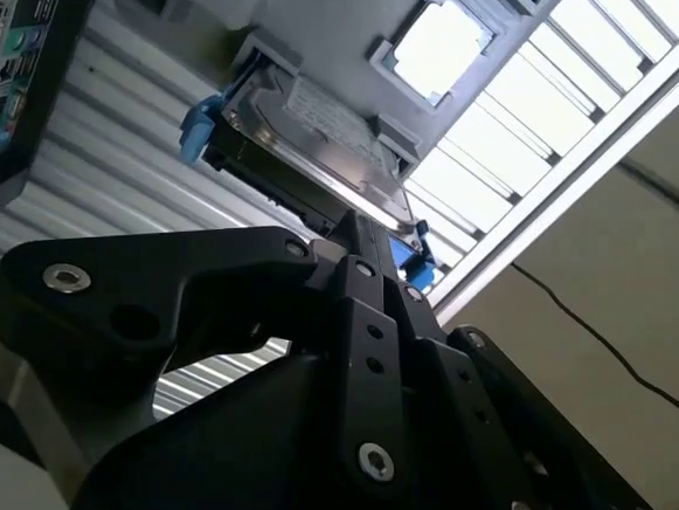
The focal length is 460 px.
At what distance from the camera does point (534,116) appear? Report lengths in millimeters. Around 319 millimeters.
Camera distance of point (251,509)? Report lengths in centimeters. Around 5.8 centimeters.
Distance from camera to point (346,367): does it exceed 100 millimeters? No.
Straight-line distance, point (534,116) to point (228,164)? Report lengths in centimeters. Around 23.6 centimeters.
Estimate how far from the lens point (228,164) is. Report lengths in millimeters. Around 178 millimeters.
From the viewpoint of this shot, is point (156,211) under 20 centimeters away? No.
